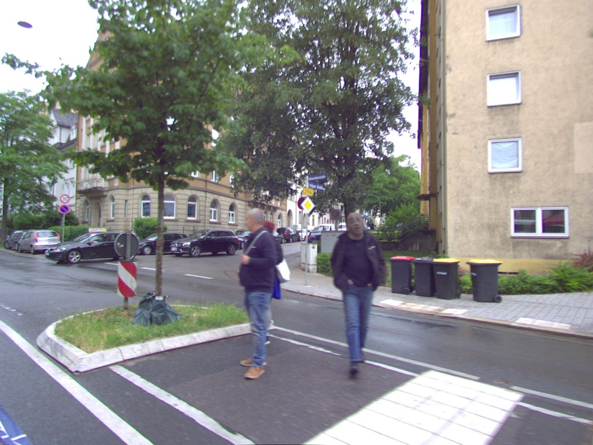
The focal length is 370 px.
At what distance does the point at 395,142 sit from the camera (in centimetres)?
1582

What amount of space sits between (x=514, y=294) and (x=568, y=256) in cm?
542

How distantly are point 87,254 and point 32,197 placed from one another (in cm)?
1773

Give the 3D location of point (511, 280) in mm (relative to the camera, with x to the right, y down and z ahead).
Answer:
(6342, 1655, 11213)

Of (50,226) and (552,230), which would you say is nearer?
(552,230)

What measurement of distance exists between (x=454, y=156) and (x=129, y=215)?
2609 centimetres

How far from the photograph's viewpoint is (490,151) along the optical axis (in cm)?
1564

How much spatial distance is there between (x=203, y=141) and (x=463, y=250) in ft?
44.5

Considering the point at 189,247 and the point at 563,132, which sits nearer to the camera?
the point at 563,132

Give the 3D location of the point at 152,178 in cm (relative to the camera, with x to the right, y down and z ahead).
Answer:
(-228, -68, 575)

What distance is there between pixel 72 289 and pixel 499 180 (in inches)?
620

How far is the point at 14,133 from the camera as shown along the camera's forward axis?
32236 millimetres

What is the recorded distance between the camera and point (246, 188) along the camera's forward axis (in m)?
16.4

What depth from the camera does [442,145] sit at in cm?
1880

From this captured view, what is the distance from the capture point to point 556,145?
49.1 feet

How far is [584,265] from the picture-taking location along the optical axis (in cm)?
1253

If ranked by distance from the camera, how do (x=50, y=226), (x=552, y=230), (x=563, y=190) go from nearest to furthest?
(x=563, y=190), (x=552, y=230), (x=50, y=226)

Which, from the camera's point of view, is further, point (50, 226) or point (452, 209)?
point (50, 226)

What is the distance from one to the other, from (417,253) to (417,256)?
1.10m

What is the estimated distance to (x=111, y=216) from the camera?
32.4 metres

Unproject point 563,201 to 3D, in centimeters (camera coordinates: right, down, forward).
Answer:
(1035, -78, 1478)

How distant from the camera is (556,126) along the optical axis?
49.2ft

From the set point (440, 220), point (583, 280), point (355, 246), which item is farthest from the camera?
point (440, 220)
